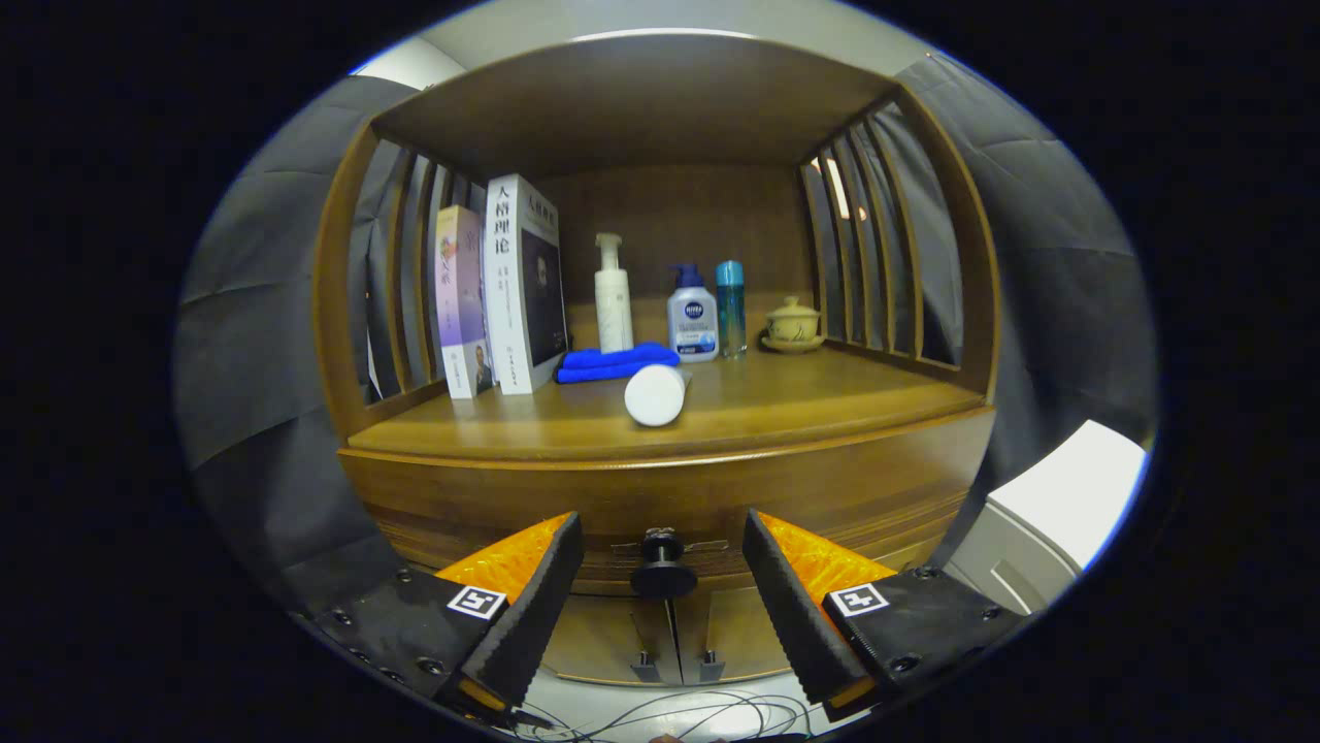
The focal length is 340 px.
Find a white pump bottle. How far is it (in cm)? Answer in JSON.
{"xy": [613, 294], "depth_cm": 39.5}
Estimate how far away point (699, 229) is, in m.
0.477
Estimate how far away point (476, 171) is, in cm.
34.5
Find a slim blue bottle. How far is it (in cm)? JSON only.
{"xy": [731, 308], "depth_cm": 41.5}
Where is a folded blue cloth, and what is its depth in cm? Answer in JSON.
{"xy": [615, 362], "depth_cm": 35.9}
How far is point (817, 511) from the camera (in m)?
0.193
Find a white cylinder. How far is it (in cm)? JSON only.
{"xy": [656, 394], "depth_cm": 20.4}
